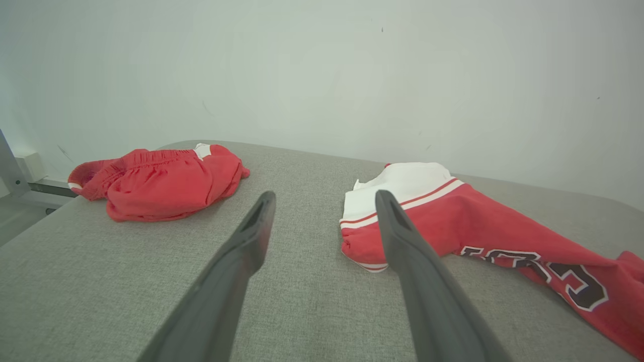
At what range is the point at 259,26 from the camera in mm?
526

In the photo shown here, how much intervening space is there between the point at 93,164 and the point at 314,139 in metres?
0.442

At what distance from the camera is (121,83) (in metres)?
0.590

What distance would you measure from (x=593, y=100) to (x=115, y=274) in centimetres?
95.6

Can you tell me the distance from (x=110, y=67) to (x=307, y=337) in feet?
2.508

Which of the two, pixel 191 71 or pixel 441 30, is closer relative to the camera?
pixel 441 30

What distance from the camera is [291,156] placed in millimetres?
449

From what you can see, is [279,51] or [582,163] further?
[582,163]

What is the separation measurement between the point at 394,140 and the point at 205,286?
0.625m

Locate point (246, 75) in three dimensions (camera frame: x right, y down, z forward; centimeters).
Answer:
(-18.1, -27.4, 57.3)

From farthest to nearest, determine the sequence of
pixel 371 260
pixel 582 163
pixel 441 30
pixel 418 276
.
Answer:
1. pixel 582 163
2. pixel 441 30
3. pixel 371 260
4. pixel 418 276

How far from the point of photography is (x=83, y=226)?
0.255 m

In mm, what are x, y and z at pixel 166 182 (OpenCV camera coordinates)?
(-160, -9, 248)

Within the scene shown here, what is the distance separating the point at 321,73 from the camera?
564mm

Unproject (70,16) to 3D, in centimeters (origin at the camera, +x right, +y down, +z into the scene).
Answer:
(-59.2, -41.0, 52.4)

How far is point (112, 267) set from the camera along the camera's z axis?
215 millimetres

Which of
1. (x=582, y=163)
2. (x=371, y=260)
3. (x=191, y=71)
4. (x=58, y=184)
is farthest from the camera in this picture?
(x=58, y=184)

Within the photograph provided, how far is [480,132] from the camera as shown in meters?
0.608

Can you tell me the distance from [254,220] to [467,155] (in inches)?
27.11

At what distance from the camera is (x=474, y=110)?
1.920ft

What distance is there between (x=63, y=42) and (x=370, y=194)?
32.24 inches

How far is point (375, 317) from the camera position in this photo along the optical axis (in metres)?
0.206

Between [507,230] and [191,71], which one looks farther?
[191,71]
